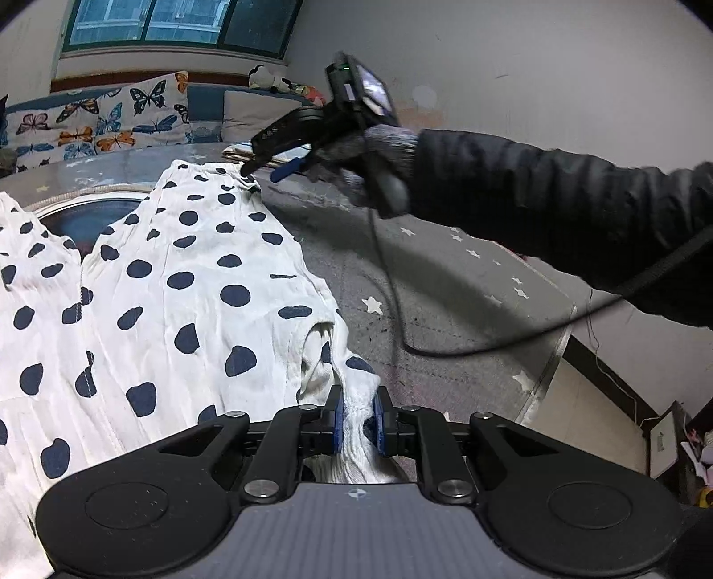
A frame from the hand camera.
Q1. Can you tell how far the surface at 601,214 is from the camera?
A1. approx. 20.8 cm

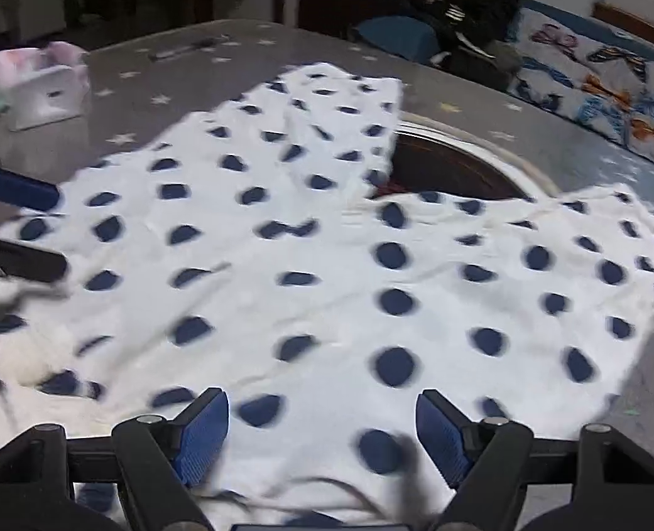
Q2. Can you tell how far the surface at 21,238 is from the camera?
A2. approx. 27.6 cm

